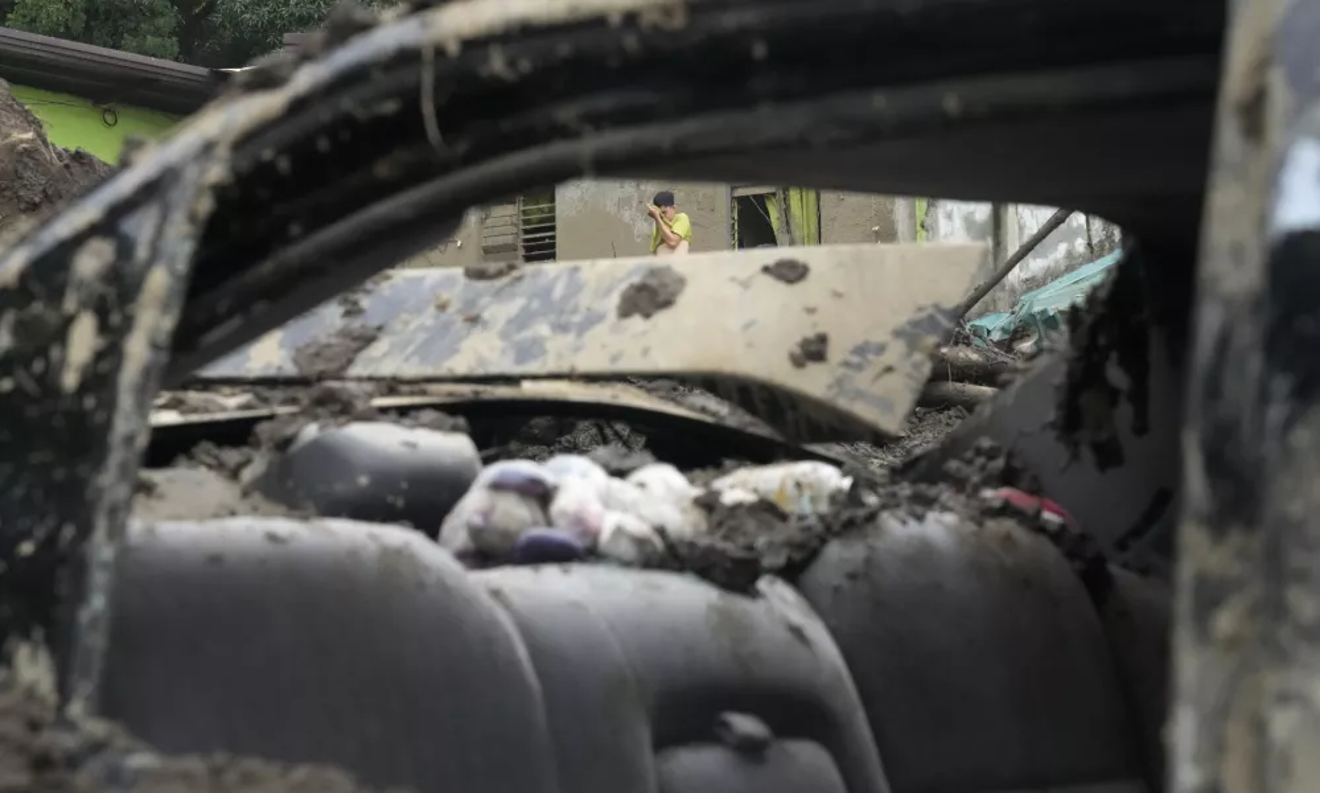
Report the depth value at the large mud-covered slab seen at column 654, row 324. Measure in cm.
369.6 cm.
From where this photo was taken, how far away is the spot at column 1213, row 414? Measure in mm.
2092 mm.
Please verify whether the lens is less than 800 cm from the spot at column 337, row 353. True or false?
True.
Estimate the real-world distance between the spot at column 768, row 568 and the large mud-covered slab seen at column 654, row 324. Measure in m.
0.729 m.
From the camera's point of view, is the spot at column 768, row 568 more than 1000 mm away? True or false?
True.
